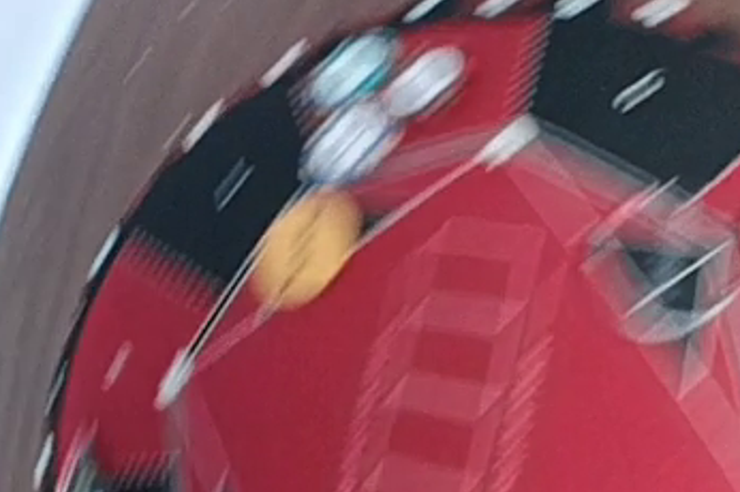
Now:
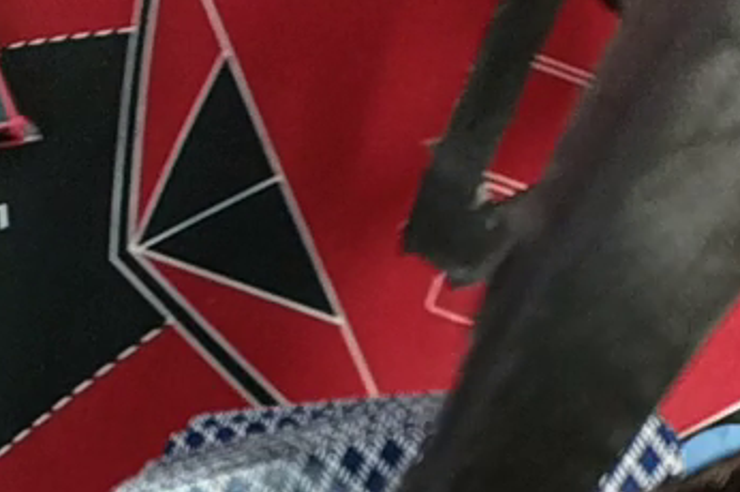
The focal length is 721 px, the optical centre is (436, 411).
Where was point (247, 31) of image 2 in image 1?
[232, 458]
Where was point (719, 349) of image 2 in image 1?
out of view
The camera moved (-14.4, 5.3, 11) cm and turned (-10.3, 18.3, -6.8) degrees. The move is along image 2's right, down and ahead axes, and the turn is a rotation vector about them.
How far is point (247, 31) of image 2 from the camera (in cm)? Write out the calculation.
In image 1: (232, 458)
Lens distortion: too large to triangulate
Estimated depth ≈ 17.3 cm
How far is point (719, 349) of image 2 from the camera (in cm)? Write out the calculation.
In image 1: out of view, so can't triangulate
Estimated depth ≈ 17.2 cm
